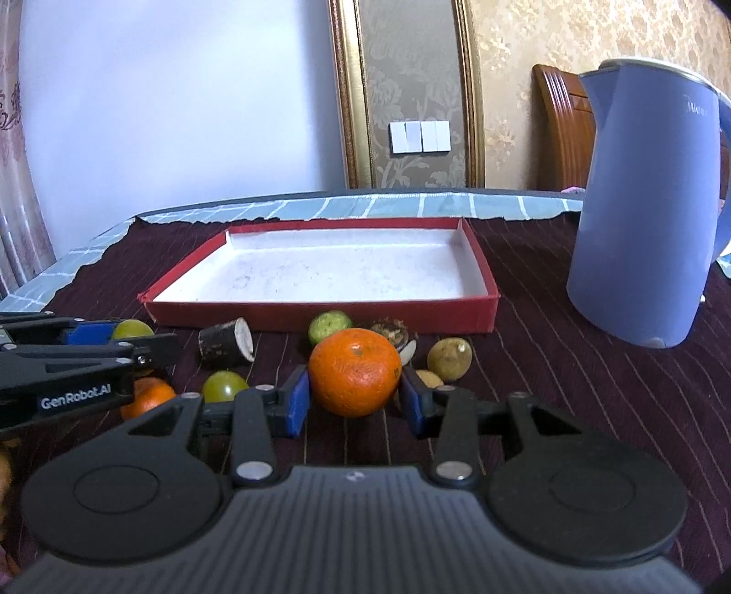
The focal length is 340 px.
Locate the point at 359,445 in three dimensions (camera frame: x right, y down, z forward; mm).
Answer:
(3, 89, 181)

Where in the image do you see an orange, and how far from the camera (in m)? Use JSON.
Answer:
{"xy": [148, 398], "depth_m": 0.183}

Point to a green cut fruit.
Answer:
(329, 323)

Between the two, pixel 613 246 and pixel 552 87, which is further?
pixel 552 87

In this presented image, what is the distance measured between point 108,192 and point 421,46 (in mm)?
1148

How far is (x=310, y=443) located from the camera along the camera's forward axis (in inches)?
7.27

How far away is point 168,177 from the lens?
3.200 ft

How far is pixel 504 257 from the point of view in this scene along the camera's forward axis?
0.368m

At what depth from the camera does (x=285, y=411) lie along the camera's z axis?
9.5 cm

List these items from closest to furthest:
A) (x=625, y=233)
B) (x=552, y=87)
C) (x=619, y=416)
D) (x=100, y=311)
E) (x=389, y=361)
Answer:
(x=389, y=361) → (x=619, y=416) → (x=625, y=233) → (x=100, y=311) → (x=552, y=87)

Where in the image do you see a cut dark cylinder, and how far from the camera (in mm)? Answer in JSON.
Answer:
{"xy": [225, 346], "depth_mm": 236}

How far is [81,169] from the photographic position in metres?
0.906

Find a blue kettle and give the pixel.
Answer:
(648, 206)

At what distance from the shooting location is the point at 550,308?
0.271 meters

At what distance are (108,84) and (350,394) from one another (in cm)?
131.5

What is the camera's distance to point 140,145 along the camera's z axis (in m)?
0.912

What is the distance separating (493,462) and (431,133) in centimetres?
91.5

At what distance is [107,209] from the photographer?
0.988 metres

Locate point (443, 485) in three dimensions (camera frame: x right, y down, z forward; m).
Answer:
(0.017, 0.036, 0.054)

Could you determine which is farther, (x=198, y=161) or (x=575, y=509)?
(x=198, y=161)

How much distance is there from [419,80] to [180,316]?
0.877 m
